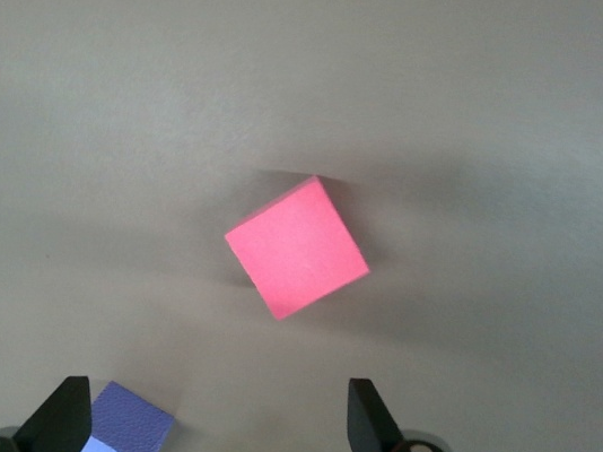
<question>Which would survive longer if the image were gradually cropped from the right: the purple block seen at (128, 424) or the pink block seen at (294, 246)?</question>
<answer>The purple block.</answer>
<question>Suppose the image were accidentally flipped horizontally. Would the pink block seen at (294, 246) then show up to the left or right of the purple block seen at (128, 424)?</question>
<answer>Left.</answer>
